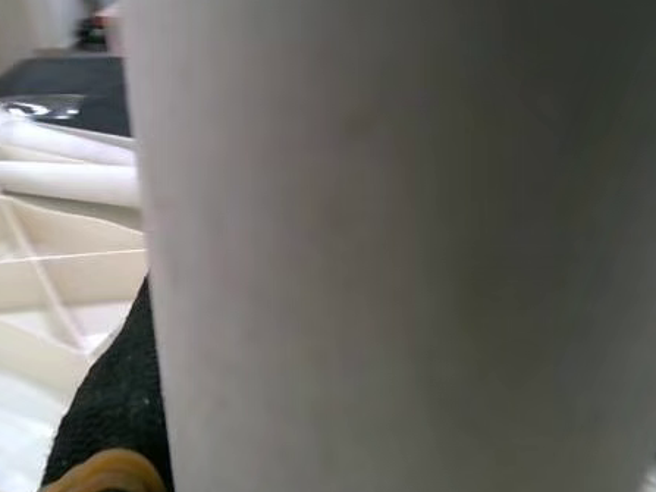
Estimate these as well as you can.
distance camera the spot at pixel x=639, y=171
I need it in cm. 4.7 cm
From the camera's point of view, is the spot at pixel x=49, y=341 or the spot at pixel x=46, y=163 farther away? The spot at pixel x=46, y=163
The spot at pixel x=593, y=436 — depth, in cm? 6.1 cm
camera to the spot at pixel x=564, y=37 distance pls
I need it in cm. 4.2 cm
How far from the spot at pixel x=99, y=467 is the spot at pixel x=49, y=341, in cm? 21.5 cm
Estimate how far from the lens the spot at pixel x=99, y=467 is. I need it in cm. 6.2 cm
